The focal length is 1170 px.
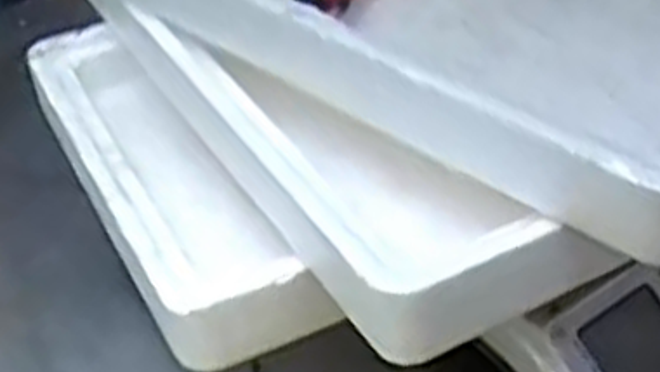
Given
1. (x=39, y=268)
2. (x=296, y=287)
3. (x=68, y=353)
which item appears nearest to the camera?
(x=296, y=287)

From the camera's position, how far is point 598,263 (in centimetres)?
52.0

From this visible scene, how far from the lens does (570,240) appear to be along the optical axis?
0.513 m

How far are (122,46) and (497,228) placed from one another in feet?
1.141

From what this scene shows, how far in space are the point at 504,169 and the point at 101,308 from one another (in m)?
0.374

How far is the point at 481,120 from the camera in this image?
523 millimetres

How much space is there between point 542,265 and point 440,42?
0.539 ft

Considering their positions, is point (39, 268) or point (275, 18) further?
point (39, 268)

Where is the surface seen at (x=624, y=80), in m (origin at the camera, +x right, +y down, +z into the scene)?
(0.149, -0.053, 0.581)

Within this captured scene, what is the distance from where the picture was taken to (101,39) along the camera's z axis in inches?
32.00

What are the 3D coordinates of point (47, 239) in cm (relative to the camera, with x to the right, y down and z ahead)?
(-20.5, 3.8, 88.9)

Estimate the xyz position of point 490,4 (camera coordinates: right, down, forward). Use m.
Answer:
(0.092, -0.104, 0.662)

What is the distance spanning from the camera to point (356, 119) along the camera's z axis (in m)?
0.603

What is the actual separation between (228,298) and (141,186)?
0.119 meters

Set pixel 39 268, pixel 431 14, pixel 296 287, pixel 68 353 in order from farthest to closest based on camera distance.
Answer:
pixel 39 268, pixel 68 353, pixel 431 14, pixel 296 287

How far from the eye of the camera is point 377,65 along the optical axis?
0.564 meters

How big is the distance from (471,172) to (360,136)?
0.084 metres

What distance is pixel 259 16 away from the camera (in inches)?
24.57

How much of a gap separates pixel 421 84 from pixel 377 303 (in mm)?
105

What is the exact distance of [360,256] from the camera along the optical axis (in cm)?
52.0

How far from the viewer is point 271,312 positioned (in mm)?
582

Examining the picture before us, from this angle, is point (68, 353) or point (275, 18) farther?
point (68, 353)
